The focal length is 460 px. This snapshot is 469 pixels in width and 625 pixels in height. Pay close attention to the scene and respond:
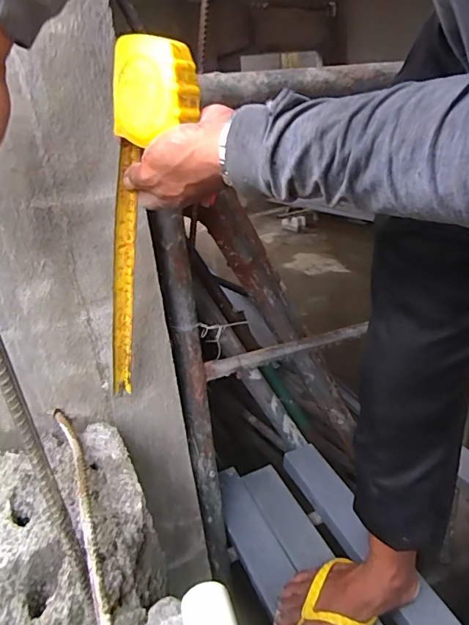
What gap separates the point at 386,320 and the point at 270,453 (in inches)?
64.87

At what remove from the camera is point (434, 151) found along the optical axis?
25.0 cm

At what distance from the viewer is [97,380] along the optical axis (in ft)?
1.928

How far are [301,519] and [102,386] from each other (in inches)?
23.43

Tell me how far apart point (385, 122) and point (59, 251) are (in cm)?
38.4

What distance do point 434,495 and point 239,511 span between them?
44.5cm

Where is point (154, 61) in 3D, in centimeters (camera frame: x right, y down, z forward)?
(-6.2, -19.8, 35.7)

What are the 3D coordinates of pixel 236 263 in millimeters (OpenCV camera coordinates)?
(3, -85, 780)

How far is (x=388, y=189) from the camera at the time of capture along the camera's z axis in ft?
0.904

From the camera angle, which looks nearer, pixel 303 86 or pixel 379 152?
pixel 379 152

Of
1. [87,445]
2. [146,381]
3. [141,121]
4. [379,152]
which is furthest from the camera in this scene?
[146,381]

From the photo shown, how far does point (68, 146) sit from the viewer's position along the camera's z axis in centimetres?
48.8

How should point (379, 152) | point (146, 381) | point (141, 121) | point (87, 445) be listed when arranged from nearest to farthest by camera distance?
point (379, 152)
point (141, 121)
point (87, 445)
point (146, 381)

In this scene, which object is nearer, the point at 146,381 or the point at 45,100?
the point at 45,100

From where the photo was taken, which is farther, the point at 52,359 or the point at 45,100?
the point at 52,359

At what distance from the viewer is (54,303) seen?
1.752 ft

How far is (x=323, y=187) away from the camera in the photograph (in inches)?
12.10

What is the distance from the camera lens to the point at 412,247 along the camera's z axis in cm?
47.5

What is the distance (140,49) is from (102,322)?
0.315 meters

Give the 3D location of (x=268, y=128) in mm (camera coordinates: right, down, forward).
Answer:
(24, -129, 319)

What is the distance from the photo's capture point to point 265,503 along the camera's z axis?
97.4 cm

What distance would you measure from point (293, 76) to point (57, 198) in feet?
1.170

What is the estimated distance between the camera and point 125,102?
38.7 centimetres
